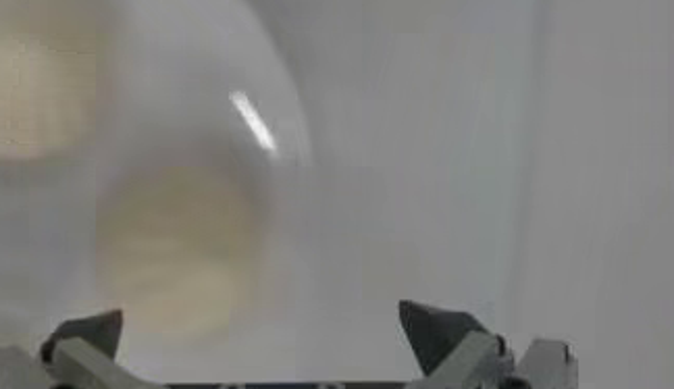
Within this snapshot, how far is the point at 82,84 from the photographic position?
0.293 metres

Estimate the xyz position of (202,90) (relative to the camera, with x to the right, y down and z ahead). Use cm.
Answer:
(-6.5, -5.0, 32.3)

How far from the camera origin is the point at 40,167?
11.14 inches

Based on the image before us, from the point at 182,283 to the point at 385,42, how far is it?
19.1 centimetres

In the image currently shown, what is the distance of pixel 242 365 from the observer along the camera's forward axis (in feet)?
1.128

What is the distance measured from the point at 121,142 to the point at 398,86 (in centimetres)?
18.2

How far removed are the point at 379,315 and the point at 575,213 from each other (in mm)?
151

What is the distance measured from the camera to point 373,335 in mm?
411

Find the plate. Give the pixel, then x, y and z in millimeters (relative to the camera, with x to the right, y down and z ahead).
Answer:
(250,80), at (-42, -55, 329)

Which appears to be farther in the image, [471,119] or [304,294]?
[471,119]

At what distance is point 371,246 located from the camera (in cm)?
40.9

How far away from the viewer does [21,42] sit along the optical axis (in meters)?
0.274

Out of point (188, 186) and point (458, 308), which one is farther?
point (458, 308)

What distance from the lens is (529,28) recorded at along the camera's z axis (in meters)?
0.498

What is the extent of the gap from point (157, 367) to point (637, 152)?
1.023ft

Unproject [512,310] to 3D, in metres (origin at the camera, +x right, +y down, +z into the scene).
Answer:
(0.116, 0.078, 0.489)

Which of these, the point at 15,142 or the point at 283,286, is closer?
the point at 15,142

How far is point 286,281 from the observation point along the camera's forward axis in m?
0.352
